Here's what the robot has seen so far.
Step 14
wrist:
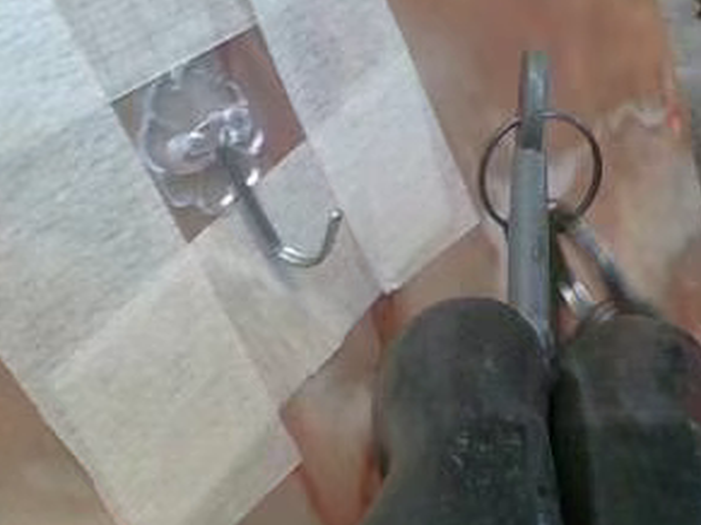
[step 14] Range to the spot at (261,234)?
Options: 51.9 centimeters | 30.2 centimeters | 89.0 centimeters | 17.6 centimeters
17.6 centimeters

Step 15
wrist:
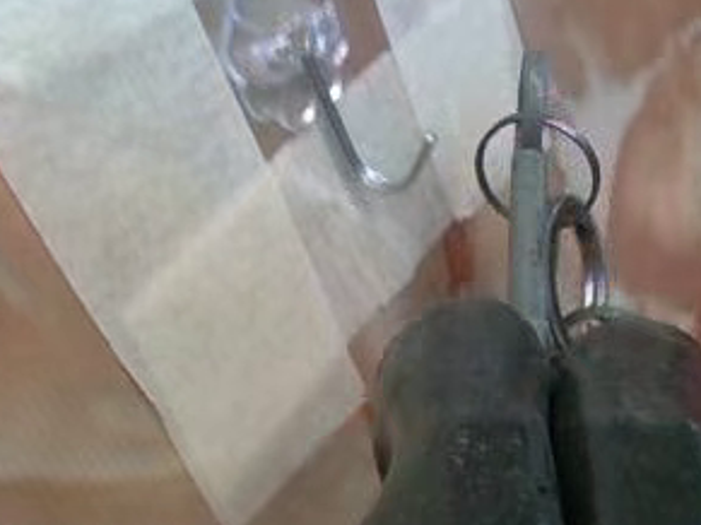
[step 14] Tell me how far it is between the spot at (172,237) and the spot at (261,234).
1.8 centimeters

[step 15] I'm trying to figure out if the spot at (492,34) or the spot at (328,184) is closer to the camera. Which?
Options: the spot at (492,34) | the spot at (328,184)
the spot at (328,184)

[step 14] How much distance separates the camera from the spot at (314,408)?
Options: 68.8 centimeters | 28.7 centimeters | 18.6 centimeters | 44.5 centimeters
18.6 centimeters

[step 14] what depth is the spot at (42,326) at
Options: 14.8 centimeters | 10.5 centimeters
14.8 centimeters

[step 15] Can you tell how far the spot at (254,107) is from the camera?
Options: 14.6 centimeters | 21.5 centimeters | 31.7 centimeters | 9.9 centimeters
14.6 centimeters

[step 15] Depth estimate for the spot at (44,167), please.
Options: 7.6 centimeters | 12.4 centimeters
12.4 centimeters

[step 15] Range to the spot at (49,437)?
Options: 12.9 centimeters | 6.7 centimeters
12.9 centimeters

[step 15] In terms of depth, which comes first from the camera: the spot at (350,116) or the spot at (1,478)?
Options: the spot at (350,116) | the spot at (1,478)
the spot at (1,478)

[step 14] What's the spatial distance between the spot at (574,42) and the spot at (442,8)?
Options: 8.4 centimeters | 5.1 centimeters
5.1 centimeters

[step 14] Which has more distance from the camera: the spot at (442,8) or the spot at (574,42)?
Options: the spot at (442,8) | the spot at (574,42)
the spot at (574,42)

